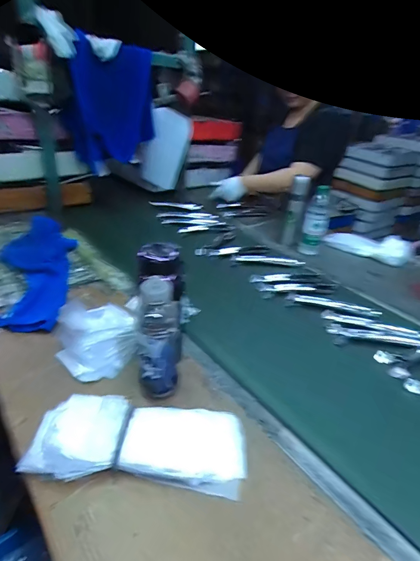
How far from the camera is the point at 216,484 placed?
0.461 m

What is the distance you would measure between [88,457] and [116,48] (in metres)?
1.159

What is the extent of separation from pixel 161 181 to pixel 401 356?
1.126 m

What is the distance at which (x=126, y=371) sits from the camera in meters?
0.607

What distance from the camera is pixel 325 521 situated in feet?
1.414

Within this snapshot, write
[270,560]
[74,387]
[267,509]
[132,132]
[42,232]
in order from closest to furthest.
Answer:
[270,560]
[267,509]
[74,387]
[42,232]
[132,132]

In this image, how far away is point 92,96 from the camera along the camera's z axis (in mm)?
1085

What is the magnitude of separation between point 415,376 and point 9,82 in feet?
5.034

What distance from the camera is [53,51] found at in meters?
0.934

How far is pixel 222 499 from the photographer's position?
1.475 ft

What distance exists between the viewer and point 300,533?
16.51 inches

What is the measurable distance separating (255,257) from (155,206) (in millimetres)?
551

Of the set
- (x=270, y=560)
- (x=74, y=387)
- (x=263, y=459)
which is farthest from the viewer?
(x=74, y=387)

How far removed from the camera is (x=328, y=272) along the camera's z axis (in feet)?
3.350

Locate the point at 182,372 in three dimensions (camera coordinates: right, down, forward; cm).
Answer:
(-5.1, 16.7, 60.8)

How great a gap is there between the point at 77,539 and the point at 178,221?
0.977 metres

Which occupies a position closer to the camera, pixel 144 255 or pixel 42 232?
pixel 144 255

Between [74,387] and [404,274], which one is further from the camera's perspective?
[404,274]

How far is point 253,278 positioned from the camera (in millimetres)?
913

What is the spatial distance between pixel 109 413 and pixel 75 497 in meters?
0.109

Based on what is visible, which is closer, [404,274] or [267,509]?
[267,509]

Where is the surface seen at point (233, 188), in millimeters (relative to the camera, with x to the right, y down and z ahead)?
(96, -369, 1342)

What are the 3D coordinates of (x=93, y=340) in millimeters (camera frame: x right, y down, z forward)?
(-212, 109, 606)
